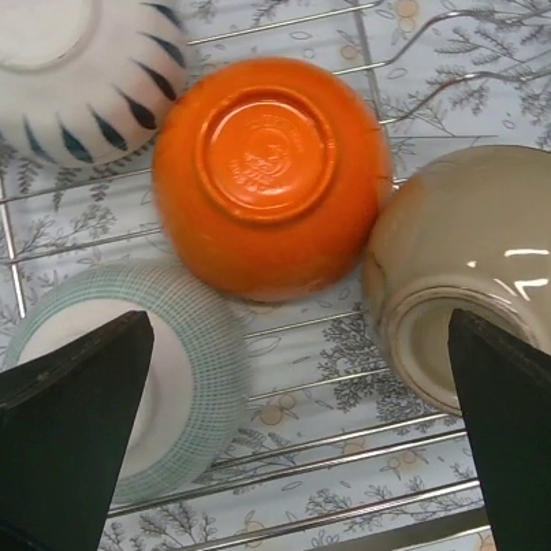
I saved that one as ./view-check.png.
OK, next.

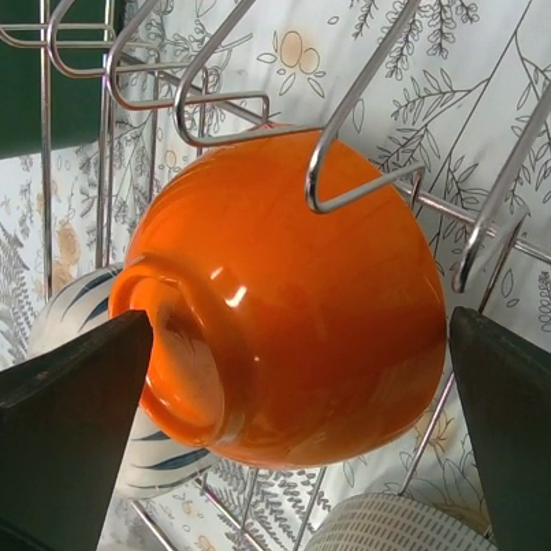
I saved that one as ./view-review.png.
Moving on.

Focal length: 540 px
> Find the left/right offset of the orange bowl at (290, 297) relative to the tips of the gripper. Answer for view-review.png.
left by 0.2 centimeters
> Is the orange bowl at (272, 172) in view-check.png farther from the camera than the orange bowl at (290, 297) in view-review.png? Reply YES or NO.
YES
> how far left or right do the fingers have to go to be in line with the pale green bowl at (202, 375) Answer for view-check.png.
left by 4.0 centimeters
